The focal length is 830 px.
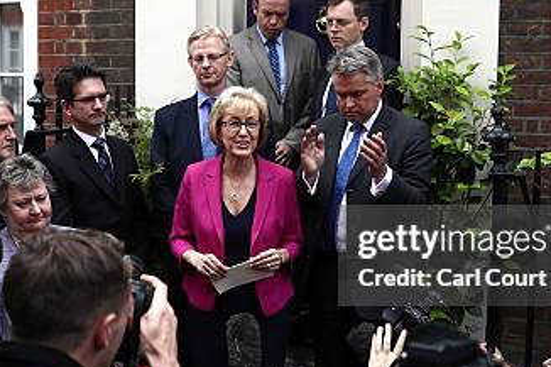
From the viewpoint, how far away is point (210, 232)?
3929 millimetres

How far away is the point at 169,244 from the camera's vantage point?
4.26 m

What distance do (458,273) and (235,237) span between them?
1.30 meters

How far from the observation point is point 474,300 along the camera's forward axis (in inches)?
178

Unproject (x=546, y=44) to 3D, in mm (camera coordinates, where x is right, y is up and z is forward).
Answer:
(1608, 824, 4944)

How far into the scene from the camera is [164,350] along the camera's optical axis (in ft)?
5.99

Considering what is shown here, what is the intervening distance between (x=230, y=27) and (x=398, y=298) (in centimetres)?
254

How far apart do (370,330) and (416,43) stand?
239cm

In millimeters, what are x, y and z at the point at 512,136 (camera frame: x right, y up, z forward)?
(1411, 284, 4981)

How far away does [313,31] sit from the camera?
5732mm

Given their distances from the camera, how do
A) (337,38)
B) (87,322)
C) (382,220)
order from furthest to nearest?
1. (337,38)
2. (382,220)
3. (87,322)

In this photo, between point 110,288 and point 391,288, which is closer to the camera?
point 110,288

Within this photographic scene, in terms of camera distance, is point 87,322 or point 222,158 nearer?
point 87,322

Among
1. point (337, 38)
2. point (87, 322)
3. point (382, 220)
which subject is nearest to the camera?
point (87, 322)

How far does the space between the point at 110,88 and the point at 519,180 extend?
2973mm

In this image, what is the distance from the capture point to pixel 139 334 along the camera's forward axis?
1874 millimetres

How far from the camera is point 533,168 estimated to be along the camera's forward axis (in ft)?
15.8

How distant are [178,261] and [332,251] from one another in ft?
2.50

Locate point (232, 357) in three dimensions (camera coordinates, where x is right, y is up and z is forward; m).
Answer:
(-0.21, -0.83, 4.00)

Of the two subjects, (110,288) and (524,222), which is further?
(524,222)

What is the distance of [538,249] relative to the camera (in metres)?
4.63

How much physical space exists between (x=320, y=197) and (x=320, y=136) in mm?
328

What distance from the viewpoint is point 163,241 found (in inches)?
181
